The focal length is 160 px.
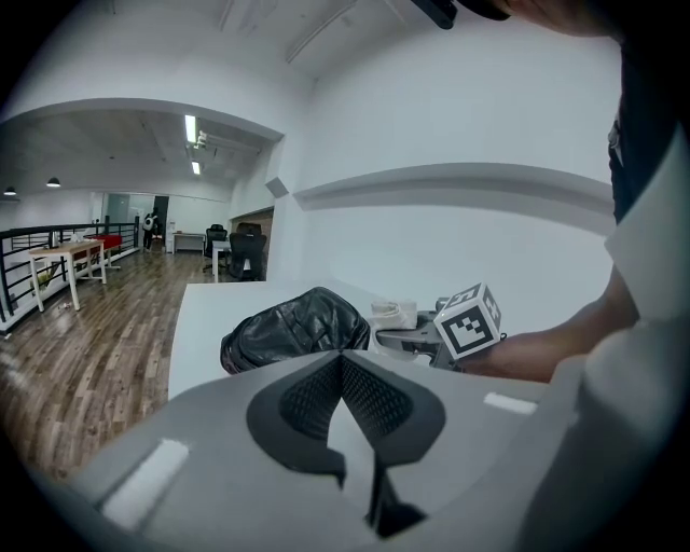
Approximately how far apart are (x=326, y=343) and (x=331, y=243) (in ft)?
3.576

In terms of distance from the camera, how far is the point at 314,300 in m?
0.456

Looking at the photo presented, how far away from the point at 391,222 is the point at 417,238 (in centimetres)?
19.8

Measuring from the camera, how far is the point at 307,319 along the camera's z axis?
398mm

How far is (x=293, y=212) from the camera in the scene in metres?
1.603

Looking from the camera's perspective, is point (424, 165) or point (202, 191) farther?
point (202, 191)

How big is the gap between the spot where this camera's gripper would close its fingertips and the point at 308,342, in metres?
0.271

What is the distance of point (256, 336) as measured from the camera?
13.97 inches

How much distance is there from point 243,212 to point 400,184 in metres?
3.842

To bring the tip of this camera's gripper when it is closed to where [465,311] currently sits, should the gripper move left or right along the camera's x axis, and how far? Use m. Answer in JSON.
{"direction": "right", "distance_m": 0.138}

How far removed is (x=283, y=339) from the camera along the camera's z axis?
36.3cm

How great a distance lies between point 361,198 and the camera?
43.67 inches

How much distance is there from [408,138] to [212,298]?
3.954ft

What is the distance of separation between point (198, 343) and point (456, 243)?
3.464ft

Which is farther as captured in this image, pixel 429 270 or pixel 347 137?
pixel 347 137

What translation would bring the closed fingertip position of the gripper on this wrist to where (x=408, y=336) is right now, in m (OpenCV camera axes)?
(0.096, 0.046, 0.121)

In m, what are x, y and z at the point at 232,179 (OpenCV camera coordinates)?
(-3.611, -3.113, 4.410)

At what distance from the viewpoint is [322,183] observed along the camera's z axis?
117.8 cm

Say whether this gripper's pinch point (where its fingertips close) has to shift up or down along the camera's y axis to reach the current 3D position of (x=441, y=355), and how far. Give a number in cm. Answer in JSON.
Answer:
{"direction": "down", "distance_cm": 5.9}

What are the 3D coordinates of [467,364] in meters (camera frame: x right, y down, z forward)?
(0.175, 0.128, 0.174)

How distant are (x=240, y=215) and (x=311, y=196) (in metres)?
3.103

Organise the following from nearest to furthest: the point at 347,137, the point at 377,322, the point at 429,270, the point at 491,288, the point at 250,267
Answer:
the point at 377,322, the point at 491,288, the point at 429,270, the point at 347,137, the point at 250,267

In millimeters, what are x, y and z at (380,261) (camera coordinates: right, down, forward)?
(253, -72, 1029)

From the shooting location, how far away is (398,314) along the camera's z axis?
0.250 metres

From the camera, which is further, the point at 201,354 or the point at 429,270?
the point at 429,270

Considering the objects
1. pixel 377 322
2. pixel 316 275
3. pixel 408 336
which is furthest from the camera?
pixel 316 275

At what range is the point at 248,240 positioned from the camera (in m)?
2.005
